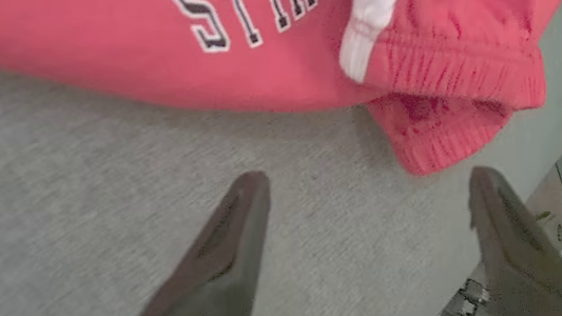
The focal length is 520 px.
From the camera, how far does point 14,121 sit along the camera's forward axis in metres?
0.142

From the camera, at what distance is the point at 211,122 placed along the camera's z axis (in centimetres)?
17.3

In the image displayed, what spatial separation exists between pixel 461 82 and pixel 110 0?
100mm

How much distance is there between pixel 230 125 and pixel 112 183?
0.041 metres

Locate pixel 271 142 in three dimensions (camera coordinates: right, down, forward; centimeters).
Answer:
(-0.3, -0.6, 18.6)

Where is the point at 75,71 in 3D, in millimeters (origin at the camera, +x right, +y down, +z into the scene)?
(-50, -22, 135)

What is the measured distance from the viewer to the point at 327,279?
208 millimetres

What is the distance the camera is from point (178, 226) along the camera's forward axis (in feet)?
0.552

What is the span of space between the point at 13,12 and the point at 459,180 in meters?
0.208

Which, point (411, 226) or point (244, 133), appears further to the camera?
point (411, 226)

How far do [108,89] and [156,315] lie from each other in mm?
82

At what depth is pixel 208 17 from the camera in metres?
0.147

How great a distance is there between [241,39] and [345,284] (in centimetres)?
11.3

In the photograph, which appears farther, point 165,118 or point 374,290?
point 374,290

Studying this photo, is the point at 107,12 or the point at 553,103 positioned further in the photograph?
the point at 553,103

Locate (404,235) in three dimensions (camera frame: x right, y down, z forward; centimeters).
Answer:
(5.7, 3.6, 23.6)

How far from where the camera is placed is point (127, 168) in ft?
0.519

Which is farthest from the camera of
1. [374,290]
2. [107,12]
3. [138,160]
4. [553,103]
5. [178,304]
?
[553,103]

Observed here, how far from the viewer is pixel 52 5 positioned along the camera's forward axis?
0.129 meters

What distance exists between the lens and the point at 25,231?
14.4 centimetres

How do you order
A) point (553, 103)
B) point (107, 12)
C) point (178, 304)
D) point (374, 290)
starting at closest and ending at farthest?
point (178, 304)
point (107, 12)
point (374, 290)
point (553, 103)

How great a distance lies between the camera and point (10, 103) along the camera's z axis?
0.464ft
